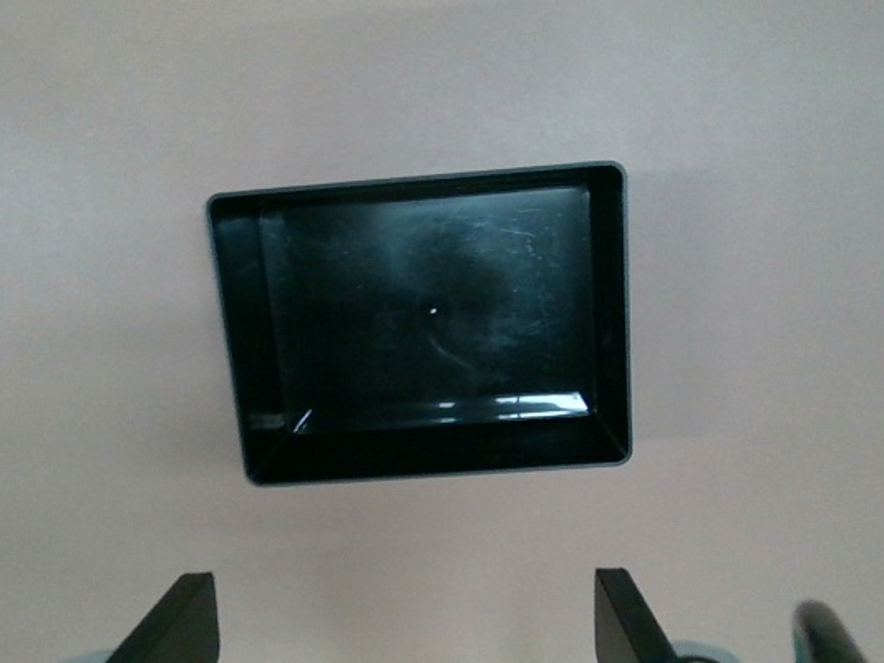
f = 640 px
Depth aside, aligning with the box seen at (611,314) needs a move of 154 millimeters to the right and 43 millimeters up.
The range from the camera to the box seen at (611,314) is 552 millimeters.
